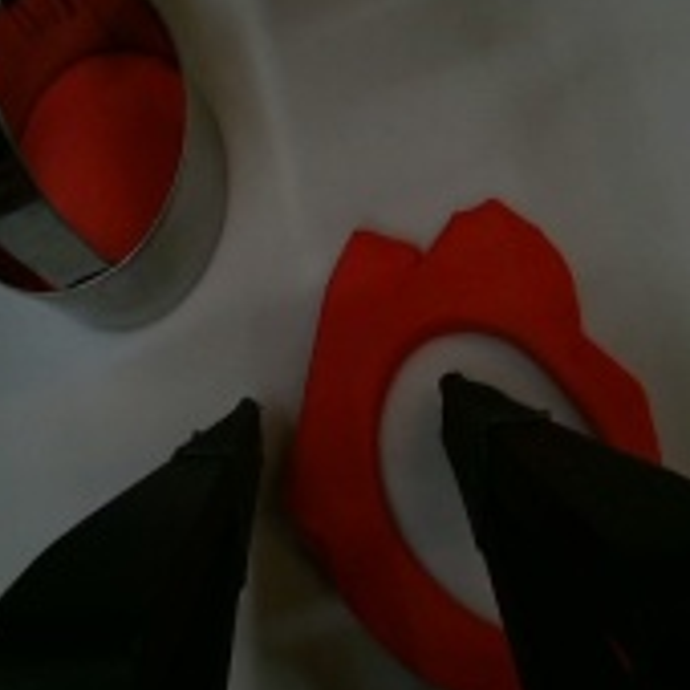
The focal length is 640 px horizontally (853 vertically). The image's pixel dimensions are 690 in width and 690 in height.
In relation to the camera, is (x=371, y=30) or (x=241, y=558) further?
(x=371, y=30)

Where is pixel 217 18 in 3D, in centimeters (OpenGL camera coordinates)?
(-3.5, 6.7, -17.1)

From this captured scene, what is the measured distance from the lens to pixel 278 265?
164 millimetres

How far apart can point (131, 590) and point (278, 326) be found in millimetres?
88

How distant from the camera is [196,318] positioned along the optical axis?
16.4 centimetres

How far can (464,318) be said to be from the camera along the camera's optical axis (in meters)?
0.153

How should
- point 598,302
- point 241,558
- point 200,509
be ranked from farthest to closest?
point 598,302 → point 241,558 → point 200,509

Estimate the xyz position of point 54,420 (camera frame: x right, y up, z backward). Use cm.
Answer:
(-7.5, -1.5, -16.4)

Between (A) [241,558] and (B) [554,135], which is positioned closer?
(A) [241,558]

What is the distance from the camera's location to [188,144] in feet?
0.460

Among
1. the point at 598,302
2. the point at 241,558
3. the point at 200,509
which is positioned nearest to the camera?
the point at 200,509

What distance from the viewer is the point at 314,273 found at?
0.163 meters

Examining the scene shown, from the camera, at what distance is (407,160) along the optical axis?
0.539 feet

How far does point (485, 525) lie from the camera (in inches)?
4.97

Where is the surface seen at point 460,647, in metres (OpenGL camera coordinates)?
(0.026, -0.052, -0.145)

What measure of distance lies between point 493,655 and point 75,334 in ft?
0.393

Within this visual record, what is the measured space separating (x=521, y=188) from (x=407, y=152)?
30 mm

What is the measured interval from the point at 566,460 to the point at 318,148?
0.306 feet

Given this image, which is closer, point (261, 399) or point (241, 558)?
point (241, 558)

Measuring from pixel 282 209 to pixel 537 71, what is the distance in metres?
0.072

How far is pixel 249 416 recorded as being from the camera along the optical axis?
138mm

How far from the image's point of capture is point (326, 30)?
0.554 ft
